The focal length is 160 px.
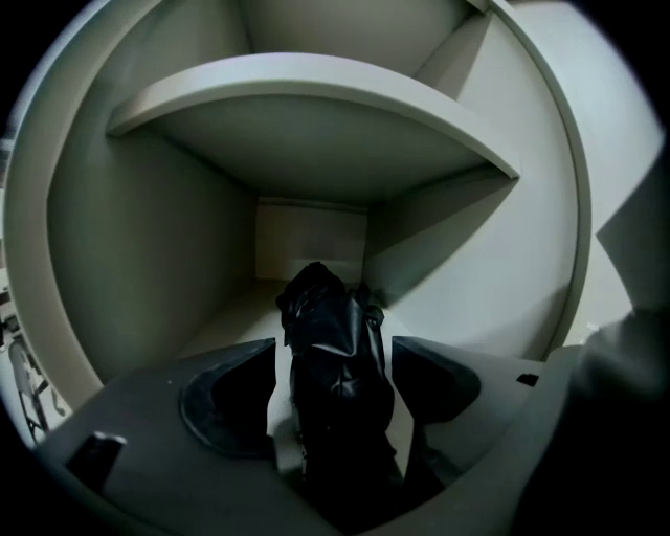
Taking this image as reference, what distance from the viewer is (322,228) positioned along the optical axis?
37.1cm

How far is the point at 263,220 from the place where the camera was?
34.5cm

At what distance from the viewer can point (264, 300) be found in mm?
271

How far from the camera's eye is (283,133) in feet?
0.320

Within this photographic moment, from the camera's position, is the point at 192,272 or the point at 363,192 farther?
the point at 363,192

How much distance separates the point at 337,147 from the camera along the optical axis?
0.117 metres

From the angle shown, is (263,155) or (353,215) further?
(353,215)

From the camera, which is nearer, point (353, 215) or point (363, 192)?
point (363, 192)

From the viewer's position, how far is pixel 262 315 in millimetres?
224

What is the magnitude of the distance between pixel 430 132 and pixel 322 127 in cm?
7.3

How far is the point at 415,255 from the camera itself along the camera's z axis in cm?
20.6

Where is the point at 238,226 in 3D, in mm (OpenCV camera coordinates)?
(-176, -72, 255)

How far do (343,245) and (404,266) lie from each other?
0.604 ft

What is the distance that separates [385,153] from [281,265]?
33.3 centimetres

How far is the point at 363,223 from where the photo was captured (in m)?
0.367

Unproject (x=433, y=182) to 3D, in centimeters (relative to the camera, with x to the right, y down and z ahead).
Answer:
(11.6, -9.9, 15.6)

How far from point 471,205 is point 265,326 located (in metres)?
0.279
